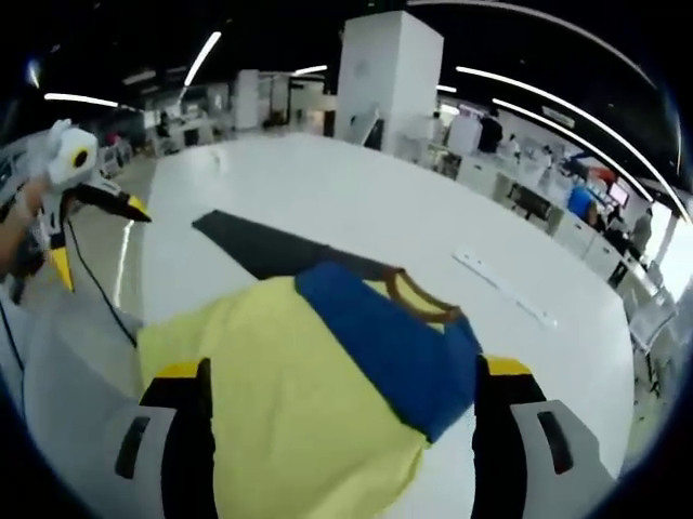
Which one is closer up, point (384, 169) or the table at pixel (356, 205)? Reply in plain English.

The table at pixel (356, 205) is nearer.

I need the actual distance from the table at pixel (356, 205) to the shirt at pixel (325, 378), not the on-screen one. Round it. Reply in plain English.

The distance is about 18 in.

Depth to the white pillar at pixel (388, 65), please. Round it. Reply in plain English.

78 in from the camera.

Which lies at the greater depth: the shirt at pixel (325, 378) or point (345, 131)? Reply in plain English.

Point (345, 131) is more distant.

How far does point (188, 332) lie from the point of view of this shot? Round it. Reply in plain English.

The depth is 10 in.

